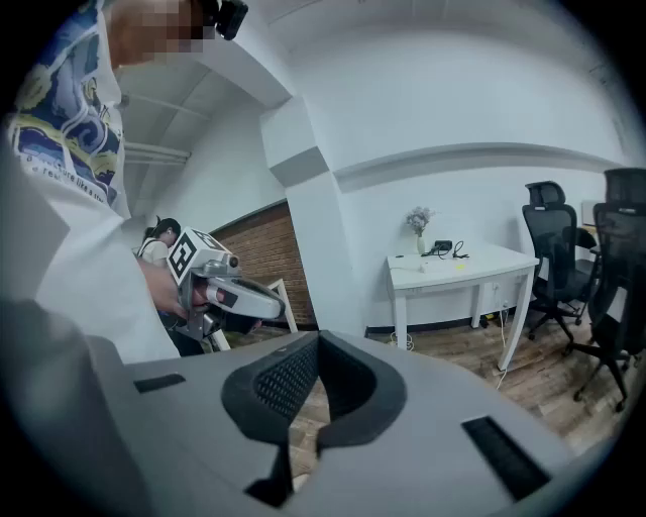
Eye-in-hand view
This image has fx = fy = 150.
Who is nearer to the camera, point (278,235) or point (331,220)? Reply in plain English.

Comparing point (278,235) with point (331,220), the nearer to the camera is point (331,220).

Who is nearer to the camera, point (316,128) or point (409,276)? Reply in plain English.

Comparing point (316,128) with point (409,276), the nearer to the camera is point (409,276).

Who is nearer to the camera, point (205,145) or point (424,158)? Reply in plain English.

Comparing point (205,145) with point (424,158), the nearer to the camera is point (424,158).

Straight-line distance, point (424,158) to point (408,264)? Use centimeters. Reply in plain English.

Taking depth into account, point (424,158) and point (408,264) are 86.2 cm apart.

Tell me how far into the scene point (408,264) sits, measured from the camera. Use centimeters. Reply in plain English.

The distance between the lens and point (408,264) is 88.7 cm.

